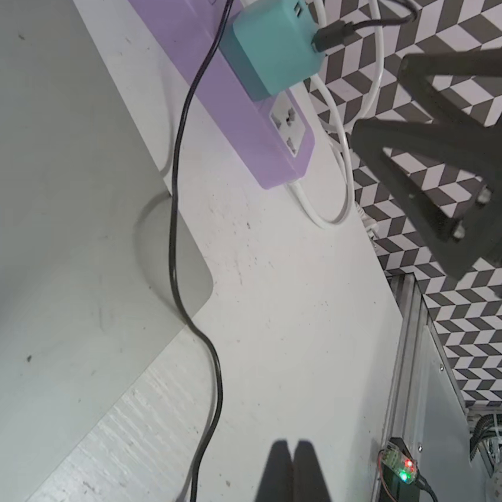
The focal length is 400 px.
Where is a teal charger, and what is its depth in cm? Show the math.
Pixel: (273, 57)
Endpoints: (231, 66), (314, 21)
Span in the image = sqrt((314 - 231)^2 + (66 - 21)^2) = 94 px
Actual span ≈ 5.4 cm
Distance from the camera = focal length * actual span / span in the image = 400 * 5.4 / 94 = 23.0 cm
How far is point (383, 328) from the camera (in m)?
0.443
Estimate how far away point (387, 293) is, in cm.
47.6
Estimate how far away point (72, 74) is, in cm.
17.6
